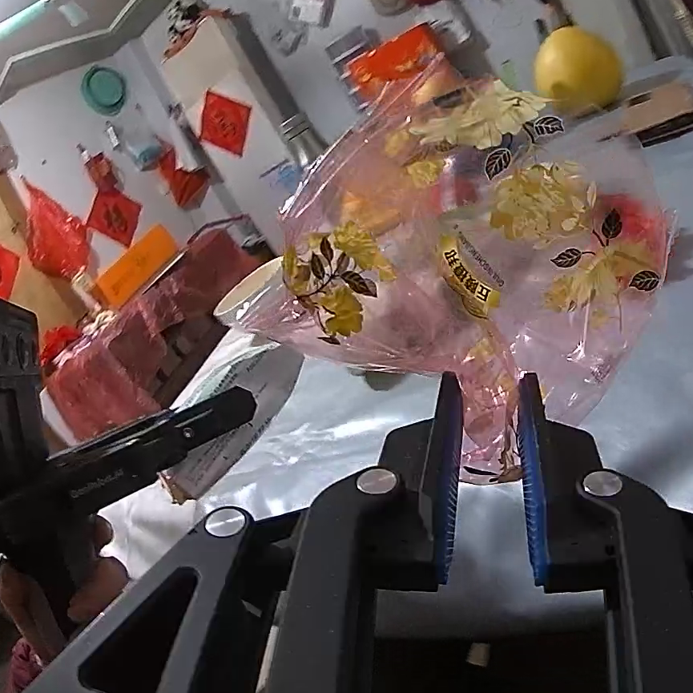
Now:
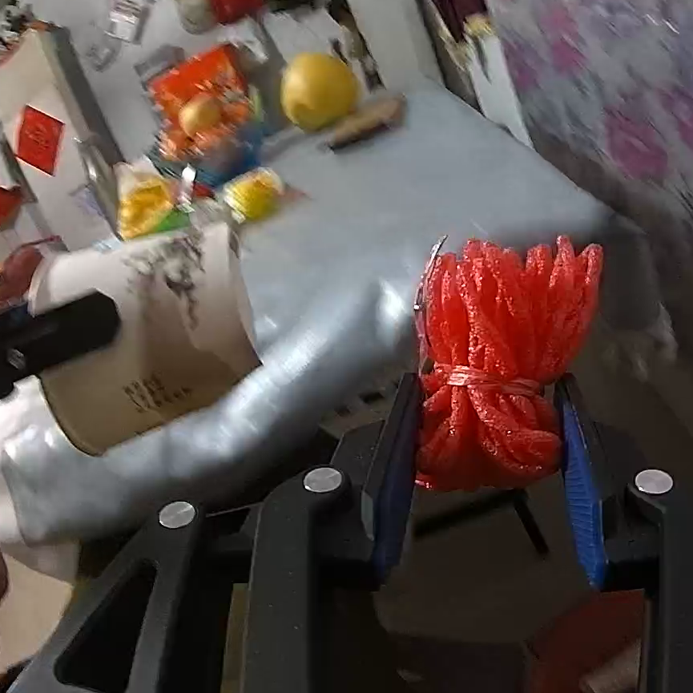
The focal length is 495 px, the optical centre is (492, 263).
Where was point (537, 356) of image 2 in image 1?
moved
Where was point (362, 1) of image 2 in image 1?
out of view
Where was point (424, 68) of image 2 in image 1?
[635, 47]
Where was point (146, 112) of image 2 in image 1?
[341, 94]
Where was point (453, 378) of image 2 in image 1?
out of view
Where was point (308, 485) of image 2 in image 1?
on the gripper
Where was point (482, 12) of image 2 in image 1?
out of view
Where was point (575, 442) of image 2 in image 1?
on the gripper
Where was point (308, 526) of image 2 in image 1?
on the gripper
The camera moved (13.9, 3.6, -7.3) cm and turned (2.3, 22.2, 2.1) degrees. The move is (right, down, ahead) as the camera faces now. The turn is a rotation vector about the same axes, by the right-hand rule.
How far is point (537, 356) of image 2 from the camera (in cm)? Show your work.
Same point in image 1: it moved, so can't triangulate
Depth ≈ 10.8 cm
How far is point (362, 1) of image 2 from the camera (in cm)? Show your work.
Same point in image 1: out of view, so can't triangulate
Depth ≈ 220.9 cm
